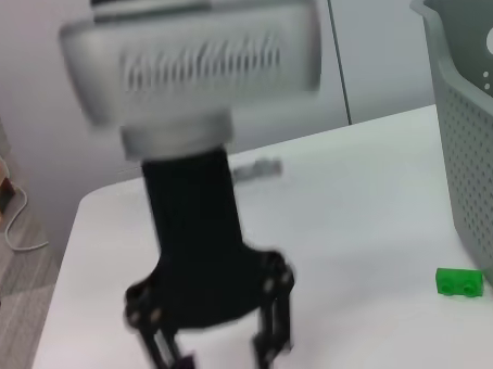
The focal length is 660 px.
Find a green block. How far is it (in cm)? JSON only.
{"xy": [466, 282], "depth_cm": 44.8}
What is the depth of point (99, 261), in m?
0.596
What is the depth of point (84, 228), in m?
0.661
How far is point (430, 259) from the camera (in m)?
0.500
